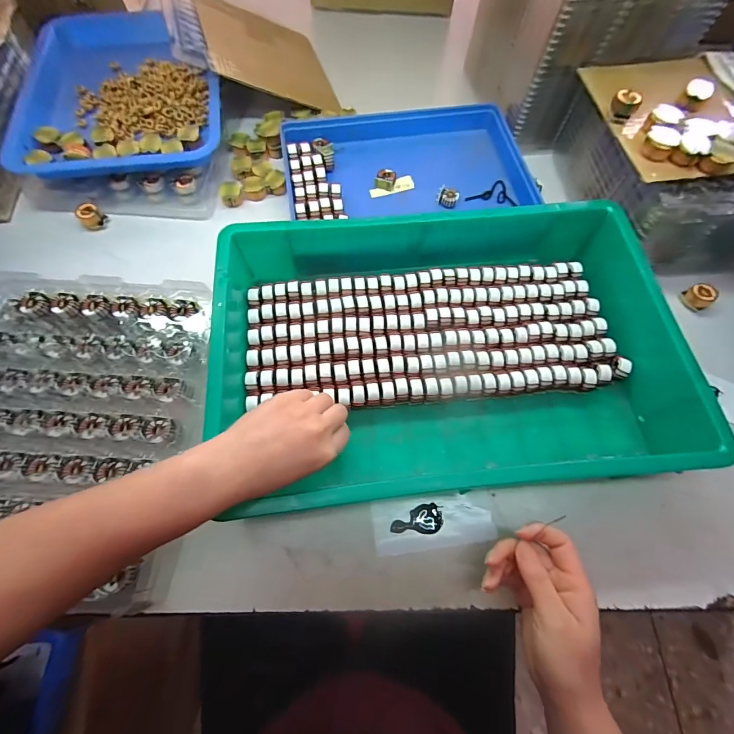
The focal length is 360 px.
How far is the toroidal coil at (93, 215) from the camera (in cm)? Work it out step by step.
Edges: (78, 205), (103, 229)
Actual span ≈ 4.4 cm
Span in pixels = √((103 − 78)² + (229 − 205)²) = 35 px
Depth = focal length × actual span / span in pixels = 360 × 4.4 / 35 = 45.3 cm
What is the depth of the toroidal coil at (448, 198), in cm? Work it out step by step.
Edges: (448, 187), (448, 209)
Actual span ≈ 3.0 cm
Span in pixels = 209 − 187 = 22 px
Depth = focal length × actual span / span in pixels = 360 × 3.0 / 22 = 49.1 cm
